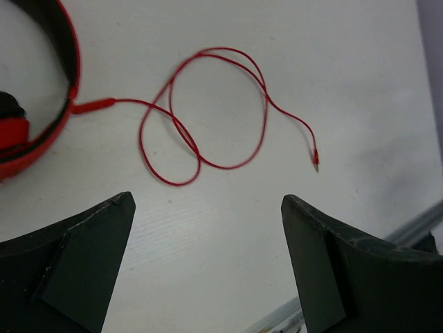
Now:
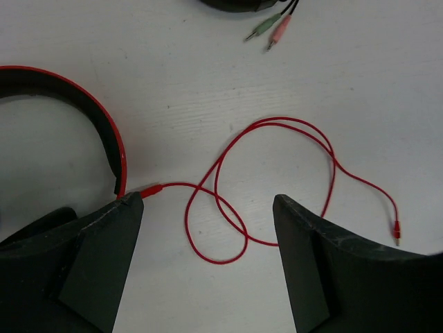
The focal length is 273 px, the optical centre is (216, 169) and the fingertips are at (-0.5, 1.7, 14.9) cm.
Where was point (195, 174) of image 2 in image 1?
[147, 93]
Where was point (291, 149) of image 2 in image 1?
[232, 80]
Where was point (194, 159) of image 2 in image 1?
[145, 78]
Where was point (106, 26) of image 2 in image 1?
out of view
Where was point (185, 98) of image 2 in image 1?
[134, 19]
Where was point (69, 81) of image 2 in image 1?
out of view
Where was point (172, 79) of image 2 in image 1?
out of view
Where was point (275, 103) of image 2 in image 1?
[216, 37]
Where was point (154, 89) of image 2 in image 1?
[103, 5]
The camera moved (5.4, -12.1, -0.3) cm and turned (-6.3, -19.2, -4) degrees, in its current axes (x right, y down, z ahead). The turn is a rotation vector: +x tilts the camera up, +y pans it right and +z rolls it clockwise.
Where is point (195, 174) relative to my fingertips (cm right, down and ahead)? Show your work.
Same point in image 1: (147, 93)
Lens distortion: small
Corrected for the turn = (147, 93) rotated by (6.3, 19.2, 4) degrees = (246, 60)
Parallax in y = 60 − 174 = -114 px
Pixels from centre = 60 − 169 = -109 px
Depth = (focal length × move down − pixels from centre × move ahead) / parallax = (273 × (-12.1) − (-109) × (-0.3)) / (-114) = (-3303.3 − 32.7) / (-114) = -3336 / (-114) = 29.3 cm
Right of the camera = (x − centre x) × depth / focal length = (195 − 216) × 29.3 / 273 = -2.3 cm
Down from the camera = (y − centre y) × depth / focal length = (174 − 169) × 29.3 / 273 = 0.5 cm
Offset = (right, down, depth) − fingertips = (-2.3, 0.5, 29.3) − (-0.5, 1.7, 14.9) = (-1.8, -1.2, 14.4) cm
If I closed now, would that point be between the fingertips? no
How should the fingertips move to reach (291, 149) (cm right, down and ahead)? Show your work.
Same point in image 1: (232, 80)
Lens distortion: small
Corrected for the turn = (232, 80) rotated by (6.3, 19.2, 4) degrees = (341, 41)
Parallax in y = 41 − 149 = -108 px
Pixels from centre = 41 − 169 = -128 px
Depth = (focal length × move down − pixels from centre × move ahead) / parallax = (273 × (-12.1) − (-128) × (-0.3)) / (-108) = (-3303.3 − 38.4) / (-108) = -3341.7 / (-108) = 30.9 cm
Right of the camera = (x − centre x) × depth / focal length = (291 − 216) × 30.9 / 273 = 8.5 cm
Down from the camera = (y − centre y) × depth / focal length = (149 − 169) × 30.9 / 273 = -2.3 cm
Offset = (right, down, depth) − fingertips = (8.5, -2.3, 30.9) − (-0.5, 1.7, 14.9) = (9.0, -4.0, 16.0) cm
If I closed now, would that point be between the fingertips? no
